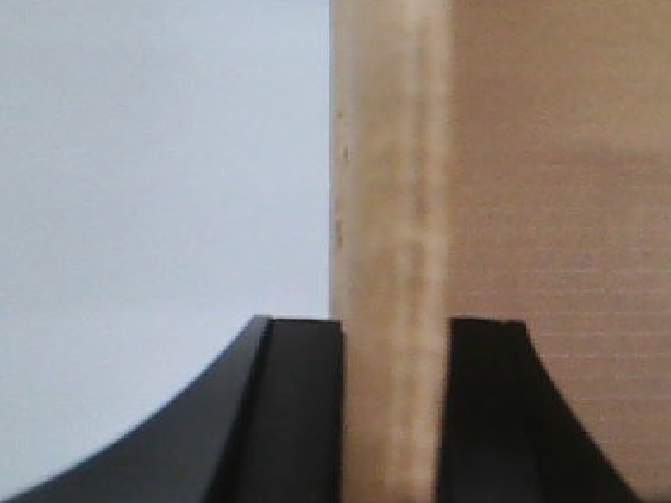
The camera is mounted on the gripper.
In camera coordinates, the box at x=663, y=161 has a depth of 307 millimetres.
Pixel x=380, y=88 sits 77 millimetres from the camera.
Comparing pixel x=573, y=391 with pixel x=349, y=78, the object at greater depth is pixel x=573, y=391.
